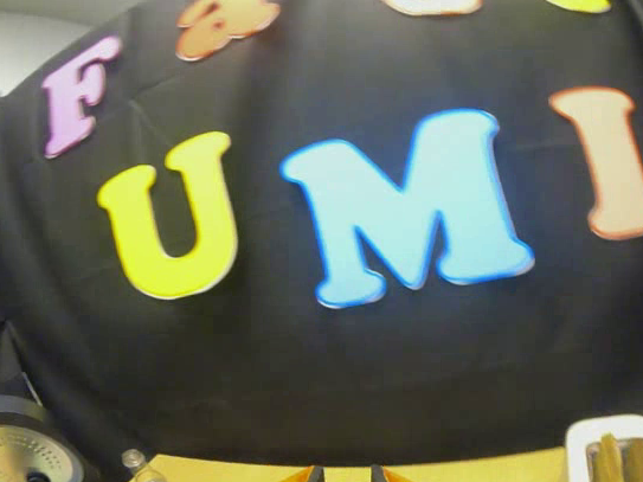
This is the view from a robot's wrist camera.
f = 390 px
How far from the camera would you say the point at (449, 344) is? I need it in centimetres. I'd estimate 54.6 cm.
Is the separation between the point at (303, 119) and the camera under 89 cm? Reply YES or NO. YES.
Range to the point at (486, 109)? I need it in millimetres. Depth: 537 mm.
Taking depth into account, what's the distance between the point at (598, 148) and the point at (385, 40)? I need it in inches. About 16.1 in, straight-line.
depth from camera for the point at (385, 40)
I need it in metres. Looks like 0.571 m.
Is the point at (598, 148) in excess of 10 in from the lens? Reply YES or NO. YES.
